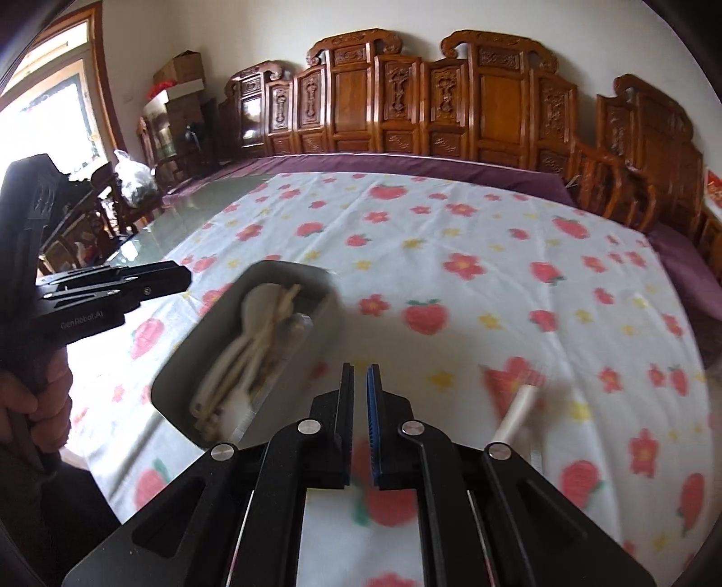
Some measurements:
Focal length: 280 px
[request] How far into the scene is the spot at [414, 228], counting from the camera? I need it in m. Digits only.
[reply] 0.428
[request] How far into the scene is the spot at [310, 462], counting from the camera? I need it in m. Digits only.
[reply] 0.065
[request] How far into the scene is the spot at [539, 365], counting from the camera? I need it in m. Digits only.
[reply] 0.232
